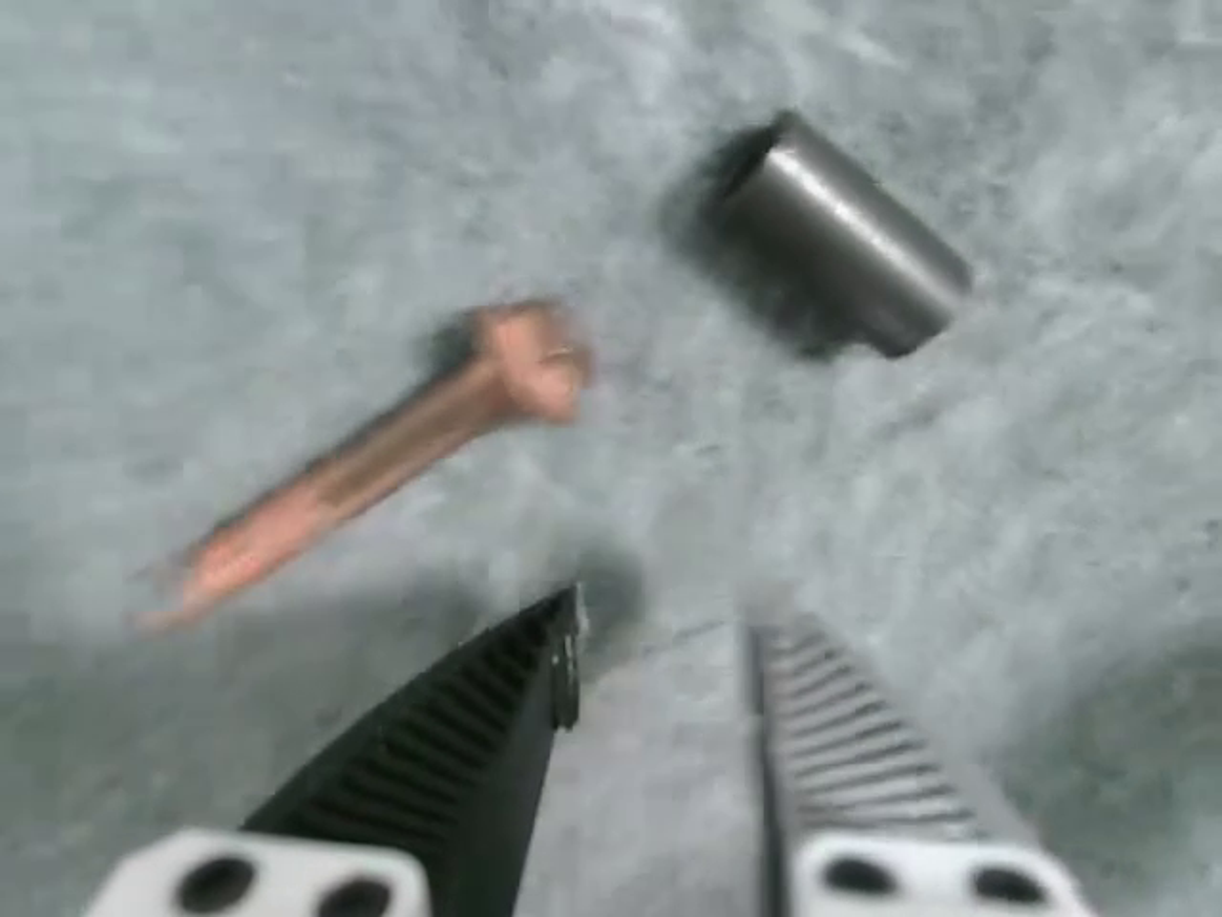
Longest visible extent of the black sleeve? Use a full sentence.
Answer:
Measured end to end, the black sleeve is approximately 39 mm.
what is distance between the blurred bolt at [365, 461] and the black sleeve at [841, 234]
Use a full sentence.
Answer:
Going straight from the blurred bolt to the black sleeve covers 75 mm.
What's the range from the camera to the blurred bolt? Use a full sentence.
Answer:
The blurred bolt lies at roughly 128 mm from the camera.
